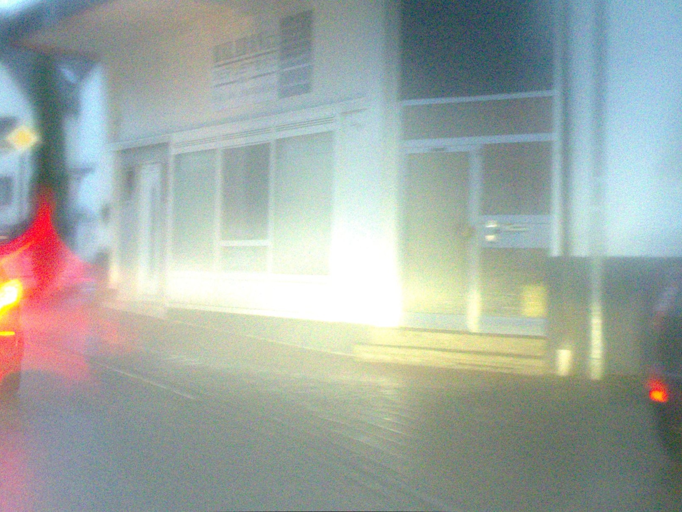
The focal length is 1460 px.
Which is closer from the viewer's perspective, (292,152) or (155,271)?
(292,152)

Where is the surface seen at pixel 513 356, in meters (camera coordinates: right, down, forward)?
(1.68, 0.97, 14.24)

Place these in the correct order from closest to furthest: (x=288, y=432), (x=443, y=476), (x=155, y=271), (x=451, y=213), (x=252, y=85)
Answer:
(x=443, y=476) → (x=288, y=432) → (x=451, y=213) → (x=252, y=85) → (x=155, y=271)

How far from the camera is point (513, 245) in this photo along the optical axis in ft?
49.1

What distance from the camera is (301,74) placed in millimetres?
18173

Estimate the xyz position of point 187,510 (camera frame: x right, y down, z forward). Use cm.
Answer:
(-85, 139, 804)

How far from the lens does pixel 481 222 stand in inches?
599

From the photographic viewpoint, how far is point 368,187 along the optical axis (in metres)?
16.2

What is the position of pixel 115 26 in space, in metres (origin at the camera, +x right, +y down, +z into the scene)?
(-3.16, -3.19, 20.41)

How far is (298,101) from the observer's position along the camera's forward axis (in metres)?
18.1

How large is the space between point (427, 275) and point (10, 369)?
547 centimetres

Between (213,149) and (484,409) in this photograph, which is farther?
(213,149)

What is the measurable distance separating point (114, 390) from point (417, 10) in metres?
5.27

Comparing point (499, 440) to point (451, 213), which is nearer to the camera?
point (499, 440)

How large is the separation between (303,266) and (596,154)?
5.02 m

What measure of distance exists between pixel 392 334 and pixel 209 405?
334 centimetres

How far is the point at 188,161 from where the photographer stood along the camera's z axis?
20694mm

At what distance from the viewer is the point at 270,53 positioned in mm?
19059

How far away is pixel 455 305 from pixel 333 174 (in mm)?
2054

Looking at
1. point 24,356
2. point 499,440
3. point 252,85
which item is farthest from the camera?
point 252,85

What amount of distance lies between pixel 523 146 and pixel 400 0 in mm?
2256

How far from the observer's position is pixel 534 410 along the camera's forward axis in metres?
11.5

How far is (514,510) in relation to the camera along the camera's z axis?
7.95m
